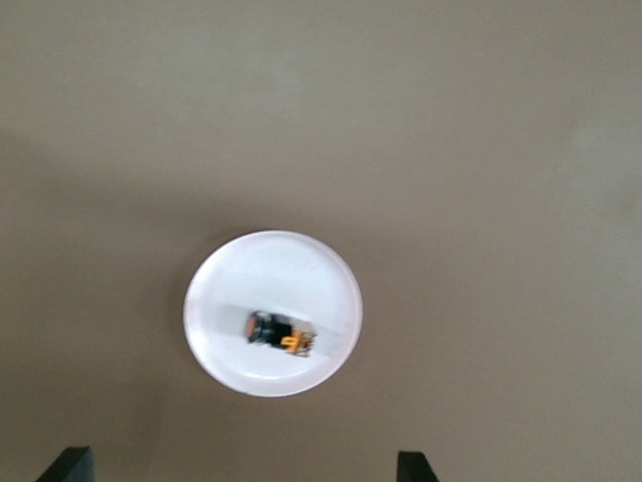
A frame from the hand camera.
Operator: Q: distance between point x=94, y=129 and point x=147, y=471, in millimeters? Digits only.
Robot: 389
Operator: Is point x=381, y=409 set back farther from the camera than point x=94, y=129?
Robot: Yes
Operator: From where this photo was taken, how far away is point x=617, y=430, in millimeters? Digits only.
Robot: 647
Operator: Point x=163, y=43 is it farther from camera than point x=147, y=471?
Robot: No
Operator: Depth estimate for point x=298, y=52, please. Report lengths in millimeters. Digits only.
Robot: 513
